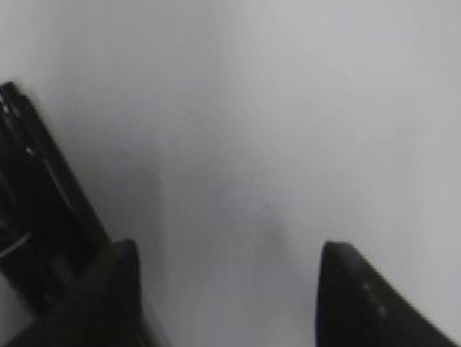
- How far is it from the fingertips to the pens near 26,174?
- 61 millimeters.
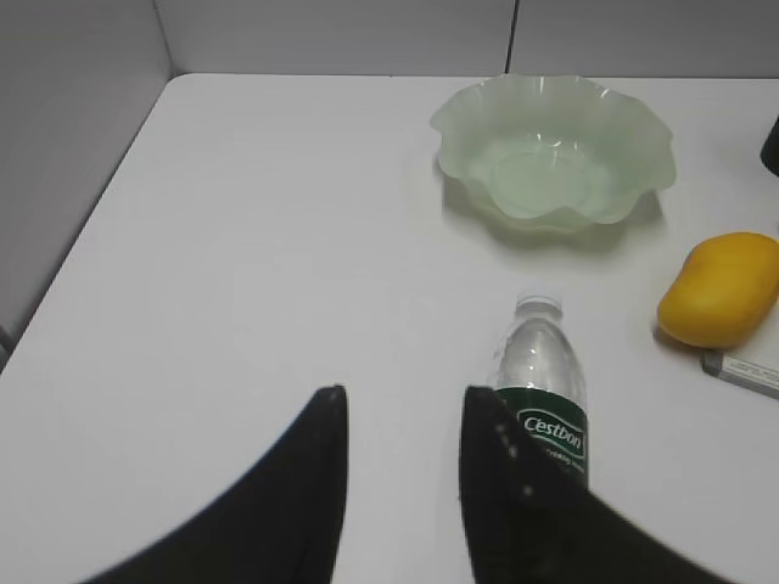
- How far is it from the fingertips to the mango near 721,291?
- 359 millimeters.
